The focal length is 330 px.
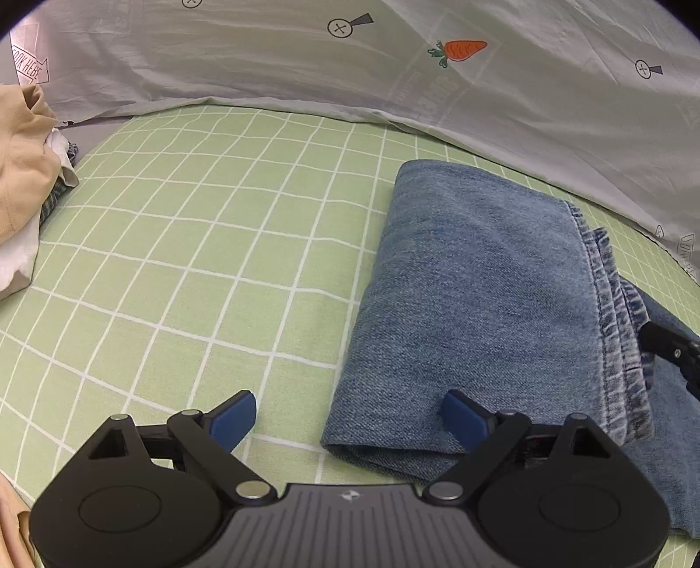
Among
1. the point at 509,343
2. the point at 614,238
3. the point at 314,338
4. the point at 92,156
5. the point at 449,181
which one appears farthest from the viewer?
the point at 614,238

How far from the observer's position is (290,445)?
0.16m

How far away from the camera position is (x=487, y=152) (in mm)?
347

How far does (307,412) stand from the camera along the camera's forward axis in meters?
0.17

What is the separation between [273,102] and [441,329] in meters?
0.35

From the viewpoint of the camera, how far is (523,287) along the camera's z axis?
0.18 metres

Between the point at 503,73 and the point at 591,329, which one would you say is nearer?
the point at 591,329

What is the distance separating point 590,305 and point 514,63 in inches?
12.03

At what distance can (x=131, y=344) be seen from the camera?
0.17 meters

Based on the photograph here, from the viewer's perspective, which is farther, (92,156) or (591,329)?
(92,156)

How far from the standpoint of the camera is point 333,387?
17.7 centimetres

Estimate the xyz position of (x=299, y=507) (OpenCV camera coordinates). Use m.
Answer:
(-0.010, 0.037, 0.056)

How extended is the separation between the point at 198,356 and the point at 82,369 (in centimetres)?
8.5

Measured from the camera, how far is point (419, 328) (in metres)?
0.16

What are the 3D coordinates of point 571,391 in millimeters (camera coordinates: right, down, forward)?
(131, 43, 157)

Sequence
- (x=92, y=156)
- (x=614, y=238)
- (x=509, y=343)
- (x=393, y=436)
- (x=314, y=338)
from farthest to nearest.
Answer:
(x=614, y=238), (x=92, y=156), (x=314, y=338), (x=509, y=343), (x=393, y=436)

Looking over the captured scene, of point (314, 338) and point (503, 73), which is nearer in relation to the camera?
point (314, 338)

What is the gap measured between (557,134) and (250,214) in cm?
40.8

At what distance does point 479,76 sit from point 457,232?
0.890ft

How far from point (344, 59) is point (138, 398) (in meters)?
0.39

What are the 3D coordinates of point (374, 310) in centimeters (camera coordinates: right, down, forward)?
(1.3, -0.4, 17.2)

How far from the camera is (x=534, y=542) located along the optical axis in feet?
0.13

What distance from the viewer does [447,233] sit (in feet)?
0.62
